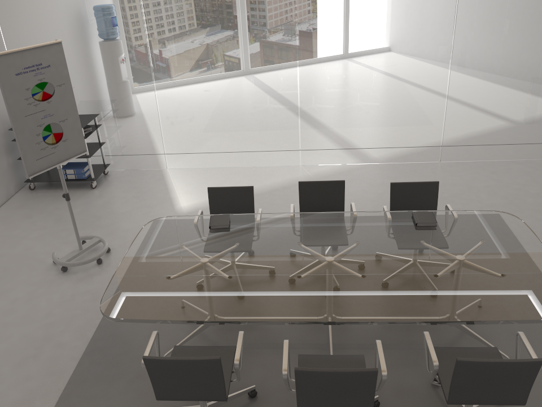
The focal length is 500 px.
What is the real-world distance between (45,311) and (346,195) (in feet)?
11.5

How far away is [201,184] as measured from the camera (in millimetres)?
6538

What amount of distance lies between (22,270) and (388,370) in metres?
3.61

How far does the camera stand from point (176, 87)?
652 centimetres

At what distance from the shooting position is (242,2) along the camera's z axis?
19.7ft

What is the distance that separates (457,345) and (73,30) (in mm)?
5630

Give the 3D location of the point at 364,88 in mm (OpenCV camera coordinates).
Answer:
(1190, -1464, 6391)

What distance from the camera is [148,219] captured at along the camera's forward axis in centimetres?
575

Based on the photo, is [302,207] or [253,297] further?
[302,207]

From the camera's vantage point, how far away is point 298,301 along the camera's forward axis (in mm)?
3147

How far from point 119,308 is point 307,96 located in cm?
414

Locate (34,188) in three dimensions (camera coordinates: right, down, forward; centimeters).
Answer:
(-316, -20, 667)

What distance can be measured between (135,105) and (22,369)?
12.8 ft

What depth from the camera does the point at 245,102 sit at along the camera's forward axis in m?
6.56

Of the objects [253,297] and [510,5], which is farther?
[510,5]

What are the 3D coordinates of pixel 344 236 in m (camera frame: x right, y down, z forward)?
(0.56, 0.25, 3.82)

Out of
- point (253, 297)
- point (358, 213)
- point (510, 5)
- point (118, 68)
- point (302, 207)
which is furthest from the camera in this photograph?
point (118, 68)

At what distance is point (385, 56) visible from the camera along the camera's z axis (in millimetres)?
6198

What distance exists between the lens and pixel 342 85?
251 inches

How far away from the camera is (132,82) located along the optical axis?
653 centimetres

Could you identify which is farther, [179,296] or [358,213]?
[358,213]

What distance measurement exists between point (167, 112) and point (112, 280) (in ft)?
12.1

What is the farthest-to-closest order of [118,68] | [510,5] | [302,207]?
1. [118,68]
2. [510,5]
3. [302,207]
